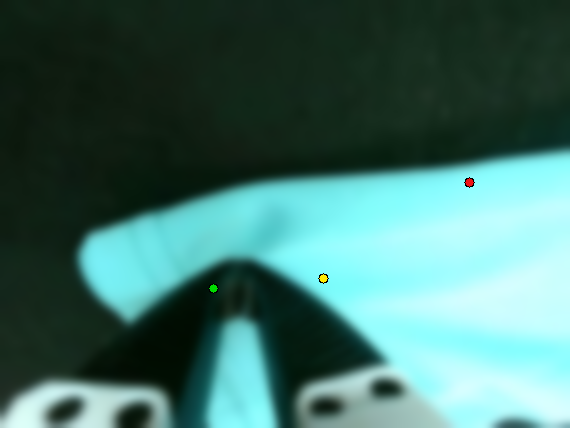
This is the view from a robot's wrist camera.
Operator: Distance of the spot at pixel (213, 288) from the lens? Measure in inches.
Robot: 4.3 inches
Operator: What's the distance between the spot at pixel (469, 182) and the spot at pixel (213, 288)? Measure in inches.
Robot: 3.2 inches
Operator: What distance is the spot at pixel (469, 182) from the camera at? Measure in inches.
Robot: 4.9 inches
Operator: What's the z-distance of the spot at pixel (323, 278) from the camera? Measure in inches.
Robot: 5.2 inches
